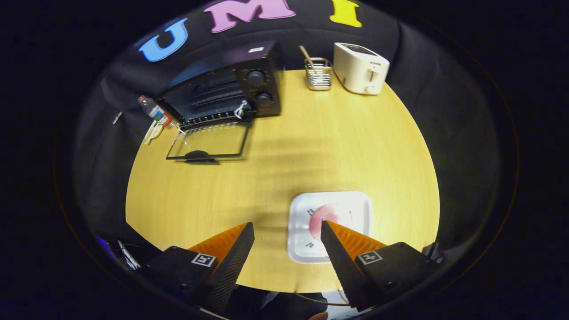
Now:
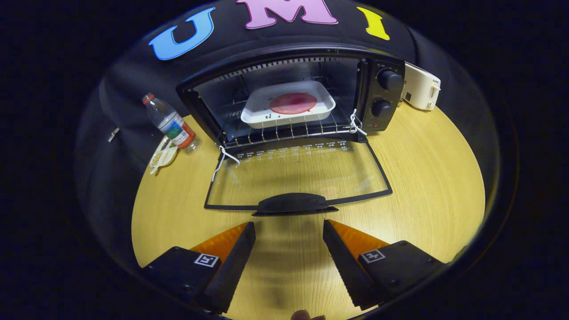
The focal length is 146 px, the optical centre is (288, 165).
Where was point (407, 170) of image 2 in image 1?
[293, 144]
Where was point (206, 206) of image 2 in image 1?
[167, 158]
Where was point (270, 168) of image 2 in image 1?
[201, 138]
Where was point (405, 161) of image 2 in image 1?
[295, 137]
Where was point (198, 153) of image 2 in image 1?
[174, 128]
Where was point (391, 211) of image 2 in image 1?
[260, 172]
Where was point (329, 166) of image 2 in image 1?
[230, 137]
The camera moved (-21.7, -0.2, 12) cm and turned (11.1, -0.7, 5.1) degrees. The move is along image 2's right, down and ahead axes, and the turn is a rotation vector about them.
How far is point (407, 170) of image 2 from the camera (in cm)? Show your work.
Same point in image 1: (293, 144)
Lens distortion: too large to triangulate
Depth ≈ 21.4 cm
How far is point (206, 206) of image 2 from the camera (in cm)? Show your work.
Same point in image 1: (167, 158)
Lens distortion: too large to triangulate
Depth ≈ 22.0 cm
